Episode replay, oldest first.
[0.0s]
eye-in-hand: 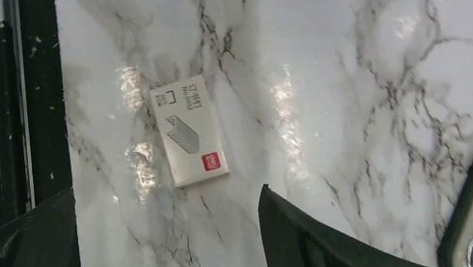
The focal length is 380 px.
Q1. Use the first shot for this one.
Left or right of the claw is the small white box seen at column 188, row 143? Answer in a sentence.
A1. It's right for the small white box seen at column 188, row 143.

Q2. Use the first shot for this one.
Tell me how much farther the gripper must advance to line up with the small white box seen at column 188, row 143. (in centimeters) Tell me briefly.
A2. Estimated 5.0 cm.

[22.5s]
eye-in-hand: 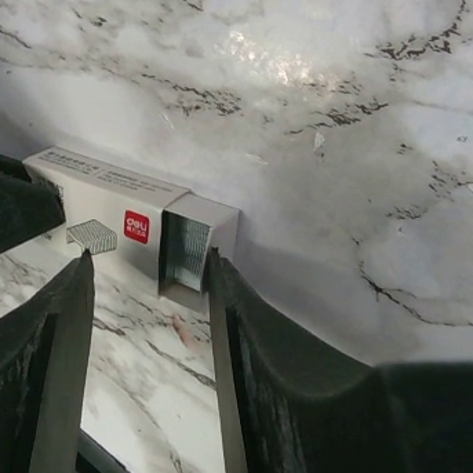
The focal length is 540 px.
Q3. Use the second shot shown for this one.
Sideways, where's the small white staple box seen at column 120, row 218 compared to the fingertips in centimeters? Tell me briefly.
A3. Approximately 0.9 cm to the left.

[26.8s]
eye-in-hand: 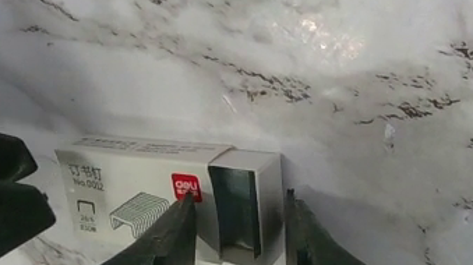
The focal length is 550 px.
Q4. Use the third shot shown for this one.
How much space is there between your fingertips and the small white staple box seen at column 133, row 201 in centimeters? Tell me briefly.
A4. 3.3 cm away.

